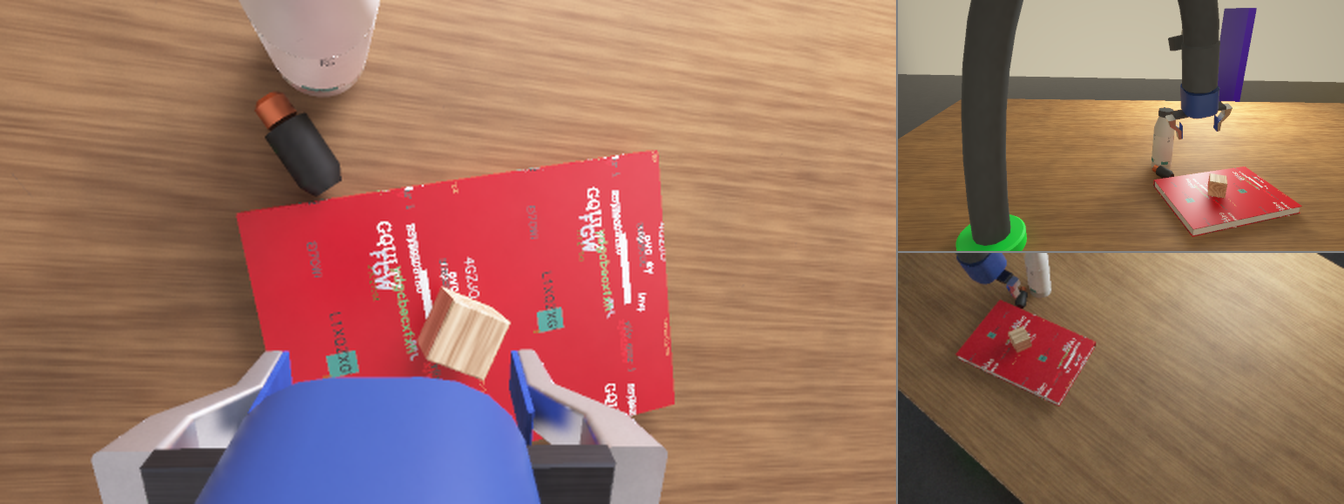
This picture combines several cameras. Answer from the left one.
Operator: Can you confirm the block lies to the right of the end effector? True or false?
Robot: True
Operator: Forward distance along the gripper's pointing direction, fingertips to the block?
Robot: It's 8 cm.
